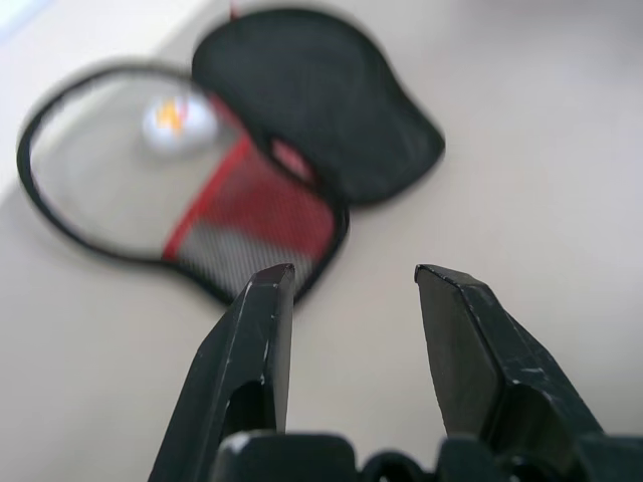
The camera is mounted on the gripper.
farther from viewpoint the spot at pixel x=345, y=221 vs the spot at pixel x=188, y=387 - the spot at pixel x=345, y=221
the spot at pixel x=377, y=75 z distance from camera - 313mm
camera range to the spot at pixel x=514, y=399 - 61mm
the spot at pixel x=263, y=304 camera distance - 73mm
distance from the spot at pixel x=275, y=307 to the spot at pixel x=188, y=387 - 20mm
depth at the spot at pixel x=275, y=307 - 73mm
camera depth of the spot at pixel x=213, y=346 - 67mm
